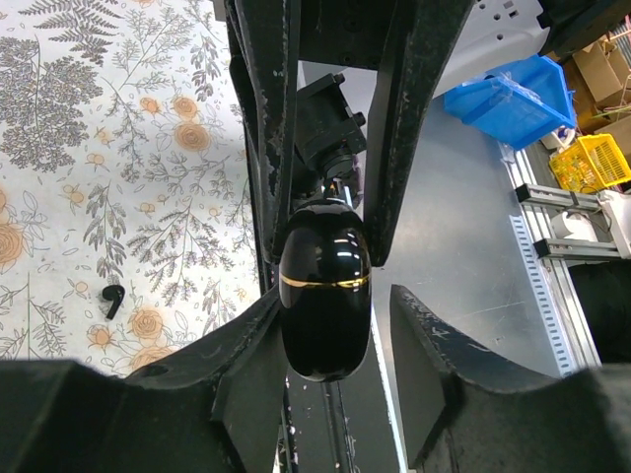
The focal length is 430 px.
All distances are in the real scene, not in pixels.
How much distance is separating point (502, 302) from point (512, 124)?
13.60 inches

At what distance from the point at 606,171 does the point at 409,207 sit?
2.621 m

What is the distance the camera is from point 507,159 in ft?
2.636

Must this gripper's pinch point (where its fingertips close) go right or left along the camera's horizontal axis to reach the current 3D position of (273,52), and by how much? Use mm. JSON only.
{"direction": "left", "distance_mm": 18}

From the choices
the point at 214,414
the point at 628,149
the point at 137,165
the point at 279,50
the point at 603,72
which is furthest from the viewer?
the point at 603,72

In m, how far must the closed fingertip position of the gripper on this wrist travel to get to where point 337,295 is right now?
0.056

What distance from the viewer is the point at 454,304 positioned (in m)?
0.590

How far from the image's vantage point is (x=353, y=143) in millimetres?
418

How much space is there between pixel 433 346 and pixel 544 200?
2.657 ft

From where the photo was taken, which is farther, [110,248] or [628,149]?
[628,149]

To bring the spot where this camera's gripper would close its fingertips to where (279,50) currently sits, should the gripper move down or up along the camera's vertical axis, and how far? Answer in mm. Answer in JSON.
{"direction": "up", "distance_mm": 62}

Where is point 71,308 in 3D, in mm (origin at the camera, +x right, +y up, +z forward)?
(-211, -63, 382)

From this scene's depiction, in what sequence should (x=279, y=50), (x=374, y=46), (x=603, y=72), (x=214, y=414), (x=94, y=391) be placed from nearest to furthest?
(x=94, y=391), (x=214, y=414), (x=279, y=50), (x=374, y=46), (x=603, y=72)

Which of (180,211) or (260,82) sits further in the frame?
(180,211)

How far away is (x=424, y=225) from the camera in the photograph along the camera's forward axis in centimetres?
62.3

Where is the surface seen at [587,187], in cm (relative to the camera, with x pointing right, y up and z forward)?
(169.7, 30.6, 251.6)

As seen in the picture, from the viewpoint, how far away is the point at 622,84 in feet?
9.501

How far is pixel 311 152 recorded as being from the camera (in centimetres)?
42.0

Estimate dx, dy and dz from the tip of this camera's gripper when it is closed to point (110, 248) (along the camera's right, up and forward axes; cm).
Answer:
(-20.2, 0.9, 26.7)

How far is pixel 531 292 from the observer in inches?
26.92

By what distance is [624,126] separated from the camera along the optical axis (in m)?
2.727

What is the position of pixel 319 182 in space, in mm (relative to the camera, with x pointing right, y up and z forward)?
(6, 63, 499)

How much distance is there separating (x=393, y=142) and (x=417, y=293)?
0.487 metres

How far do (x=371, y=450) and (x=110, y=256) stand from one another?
0.331 m

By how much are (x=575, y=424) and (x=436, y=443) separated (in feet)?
0.126

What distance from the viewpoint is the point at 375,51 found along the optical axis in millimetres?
143
